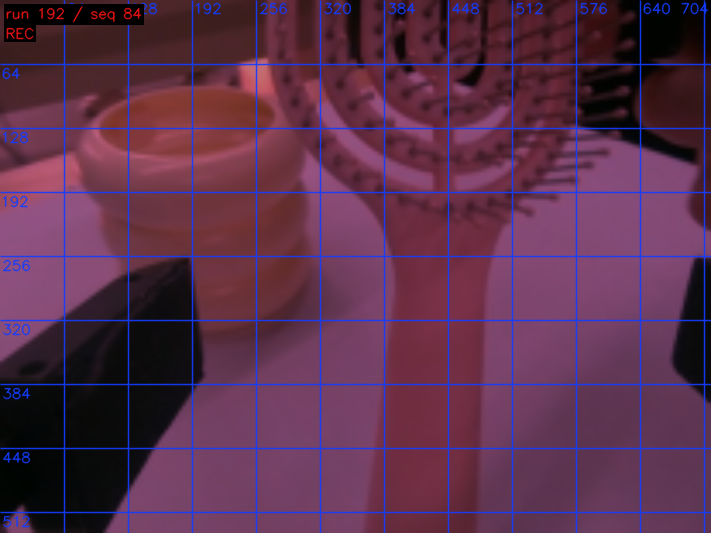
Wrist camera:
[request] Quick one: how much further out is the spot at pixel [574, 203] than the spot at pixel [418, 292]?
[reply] about 240 mm
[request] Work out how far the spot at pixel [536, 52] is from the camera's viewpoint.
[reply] about 105 mm
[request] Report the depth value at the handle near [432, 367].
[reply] about 116 mm
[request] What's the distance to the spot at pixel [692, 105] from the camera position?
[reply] about 119 mm
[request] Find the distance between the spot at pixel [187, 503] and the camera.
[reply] about 192 mm
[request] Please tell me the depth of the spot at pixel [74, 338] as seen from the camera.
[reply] about 66 mm
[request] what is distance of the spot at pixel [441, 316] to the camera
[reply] about 115 mm
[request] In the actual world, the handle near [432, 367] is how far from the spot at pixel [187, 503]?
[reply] about 132 mm
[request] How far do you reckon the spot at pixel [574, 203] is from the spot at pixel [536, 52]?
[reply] about 280 mm
